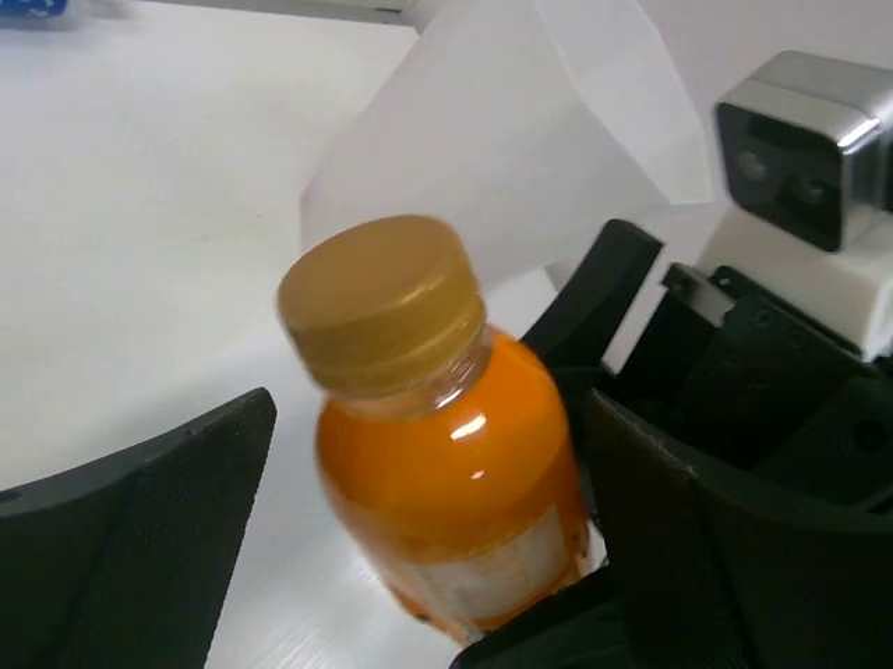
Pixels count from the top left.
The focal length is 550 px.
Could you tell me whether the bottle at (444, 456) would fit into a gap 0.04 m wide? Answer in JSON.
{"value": false}
